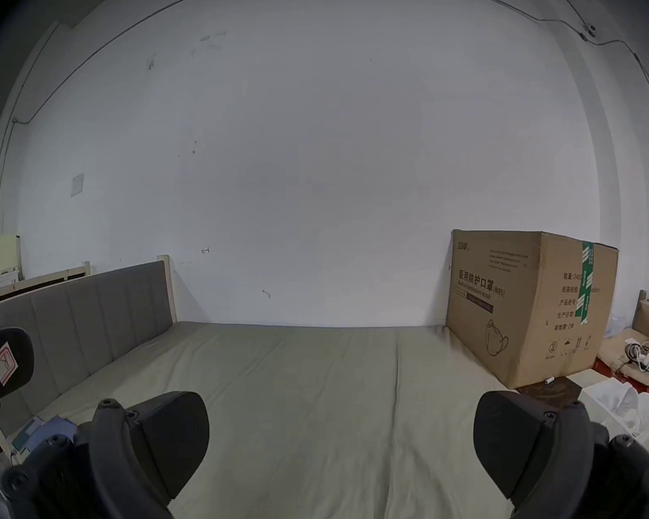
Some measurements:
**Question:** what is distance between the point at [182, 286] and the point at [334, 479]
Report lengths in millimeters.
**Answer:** 1207

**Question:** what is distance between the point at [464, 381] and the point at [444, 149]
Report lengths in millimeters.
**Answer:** 1041

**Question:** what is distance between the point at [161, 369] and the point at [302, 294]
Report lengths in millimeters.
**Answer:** 711

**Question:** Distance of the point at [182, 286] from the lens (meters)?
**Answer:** 1.174

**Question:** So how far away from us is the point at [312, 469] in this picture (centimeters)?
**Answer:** 34.3

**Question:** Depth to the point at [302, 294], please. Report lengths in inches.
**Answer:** 44.9

